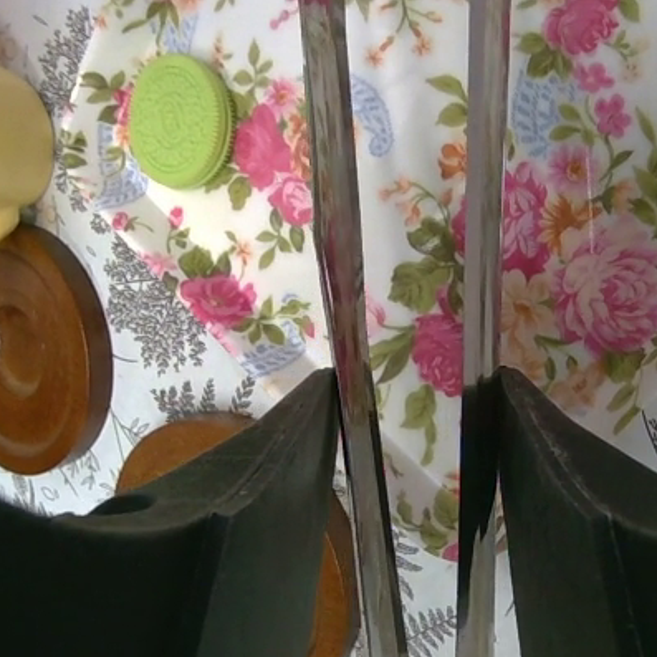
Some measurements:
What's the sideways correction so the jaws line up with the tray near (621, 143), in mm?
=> right: 51 millimetres
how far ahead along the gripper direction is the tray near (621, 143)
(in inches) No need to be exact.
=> 2 inches
